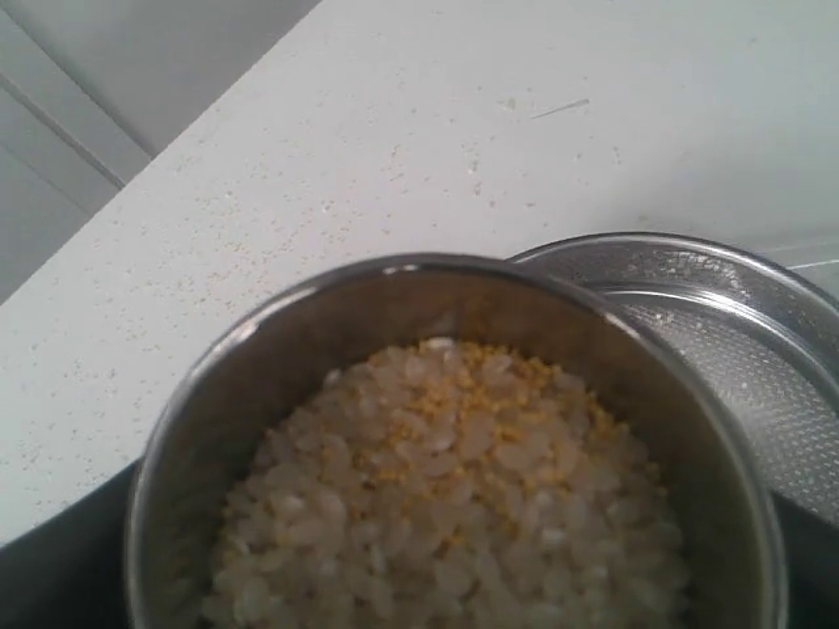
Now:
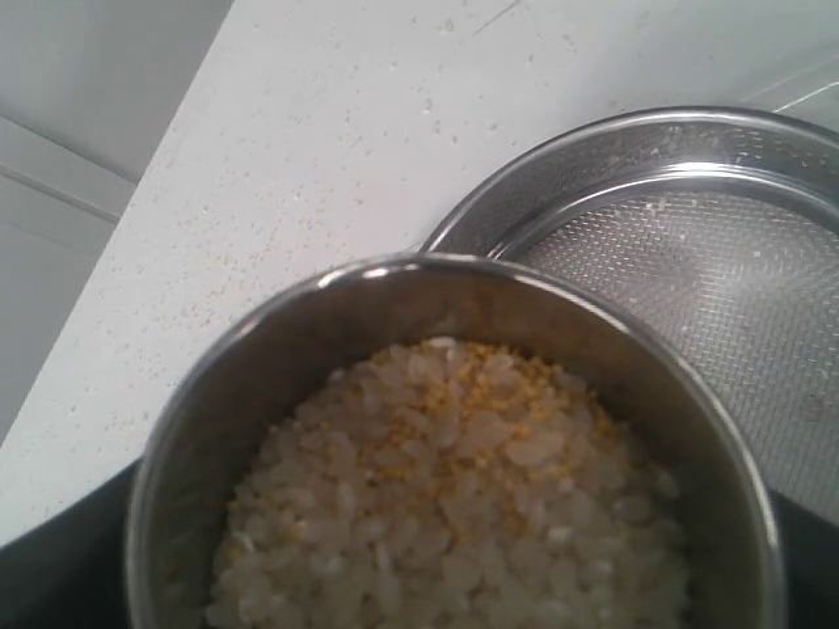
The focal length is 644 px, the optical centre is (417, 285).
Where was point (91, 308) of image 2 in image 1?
[80, 252]
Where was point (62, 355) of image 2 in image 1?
[35, 289]
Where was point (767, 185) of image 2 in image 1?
[766, 329]
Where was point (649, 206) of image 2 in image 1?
[658, 317]
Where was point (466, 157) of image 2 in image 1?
[498, 223]
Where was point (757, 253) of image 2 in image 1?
[744, 385]
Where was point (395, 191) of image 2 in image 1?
[423, 233]
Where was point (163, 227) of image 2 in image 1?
[179, 197]
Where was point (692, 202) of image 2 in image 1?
[697, 324]
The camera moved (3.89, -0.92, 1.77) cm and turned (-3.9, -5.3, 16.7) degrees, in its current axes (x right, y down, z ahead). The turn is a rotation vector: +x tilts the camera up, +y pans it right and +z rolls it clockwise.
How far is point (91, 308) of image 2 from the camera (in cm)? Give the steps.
Match in image 1: (80, 252)
Lens distortion: small
Corrected for the turn = (80, 252) rotated by (3.9, 5.3, -16.7) degrees = (150, 297)
Shift in x = 150 - 91 = 59 px
Pixels from centre = 150 - 417 = -267 px
Depth = (focal length * move right - pixels from centre * move ahead) / shift = (644 * 3.89 - (-267) * 1.77) / 59 = (2505.16 - (-472.59)) / 59 = 2977.75 / 59 = 50.5 cm
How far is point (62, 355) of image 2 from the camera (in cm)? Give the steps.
Match in image 1: (35, 289)
Lens distortion: small
Corrected for the turn = (35, 289) rotated by (3.9, 5.3, -16.7) degrees = (122, 342)
Shift in x = 122 - 62 = 60 px
Pixels from centre = 122 - 417 = -295 px
Depth = (focal length * move right - pixels from centre * move ahead) / shift = (644 * 3.89 - (-295) * 1.77) / 60 = (2505.16 - (-522.15)) / 60 = 3027.31 / 60 = 50.5 cm
